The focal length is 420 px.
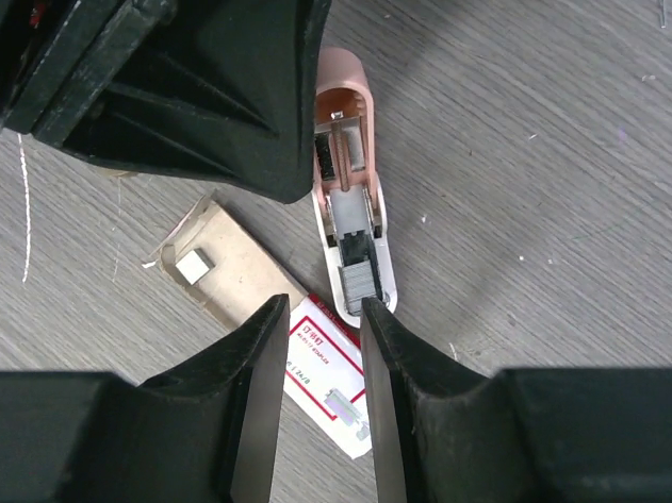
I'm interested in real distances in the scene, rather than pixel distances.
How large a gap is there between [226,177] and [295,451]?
0.468 ft

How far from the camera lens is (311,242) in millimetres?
192

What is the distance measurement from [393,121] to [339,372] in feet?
0.369

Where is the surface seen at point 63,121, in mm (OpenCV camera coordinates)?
(-53, -25, 81)

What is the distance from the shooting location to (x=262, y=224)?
0.194 meters

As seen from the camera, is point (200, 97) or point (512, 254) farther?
point (512, 254)

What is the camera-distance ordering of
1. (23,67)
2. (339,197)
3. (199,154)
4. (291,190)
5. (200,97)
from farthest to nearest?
1. (339,197)
2. (291,190)
3. (199,154)
4. (200,97)
5. (23,67)

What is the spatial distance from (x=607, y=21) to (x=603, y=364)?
0.141m

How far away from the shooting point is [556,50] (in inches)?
6.74

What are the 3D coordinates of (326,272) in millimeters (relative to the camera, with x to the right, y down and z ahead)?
(-4, 10, 192)

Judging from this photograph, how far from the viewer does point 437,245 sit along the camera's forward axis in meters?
0.184

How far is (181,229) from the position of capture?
189 millimetres

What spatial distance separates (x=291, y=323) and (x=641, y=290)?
0.487ft

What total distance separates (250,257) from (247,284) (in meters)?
0.013

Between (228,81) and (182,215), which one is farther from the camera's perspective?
(182,215)

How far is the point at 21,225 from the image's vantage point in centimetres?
21.2

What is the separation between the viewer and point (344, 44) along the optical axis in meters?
0.182

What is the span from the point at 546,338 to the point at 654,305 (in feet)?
0.146

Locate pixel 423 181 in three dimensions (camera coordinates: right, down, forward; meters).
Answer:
(0.038, -0.031, 0.183)

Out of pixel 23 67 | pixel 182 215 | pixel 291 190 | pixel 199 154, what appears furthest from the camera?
pixel 182 215

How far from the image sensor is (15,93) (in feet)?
0.246

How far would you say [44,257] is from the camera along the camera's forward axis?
211 millimetres

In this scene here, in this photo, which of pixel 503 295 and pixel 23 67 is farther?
pixel 503 295
